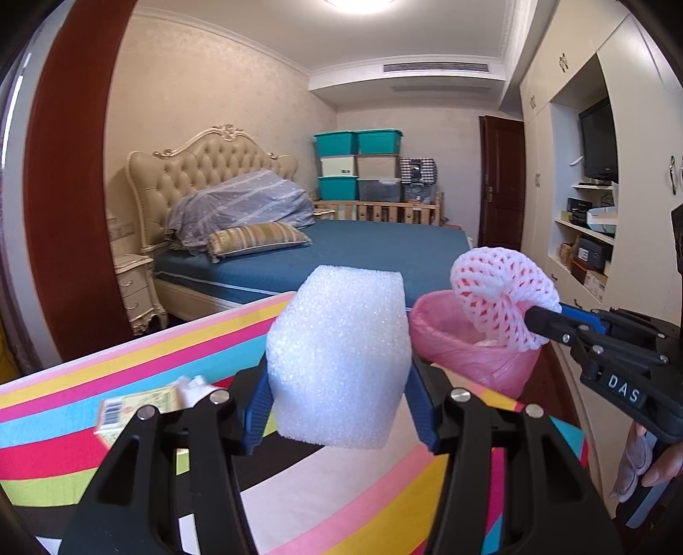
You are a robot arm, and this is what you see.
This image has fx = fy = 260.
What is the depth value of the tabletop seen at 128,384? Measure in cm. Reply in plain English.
25.6 centimeters.
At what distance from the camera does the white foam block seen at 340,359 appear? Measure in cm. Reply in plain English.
Around 8.7 centimeters.
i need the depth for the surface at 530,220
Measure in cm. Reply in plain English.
213.7 centimeters from the camera.
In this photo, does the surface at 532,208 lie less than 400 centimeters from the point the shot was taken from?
Yes.
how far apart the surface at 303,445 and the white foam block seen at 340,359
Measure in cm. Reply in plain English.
About 18.4 centimeters, straight-line.
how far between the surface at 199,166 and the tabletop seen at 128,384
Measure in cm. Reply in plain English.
Looks like 208.0 centimeters.
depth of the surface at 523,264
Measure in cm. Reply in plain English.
Roughly 14.1 centimeters.
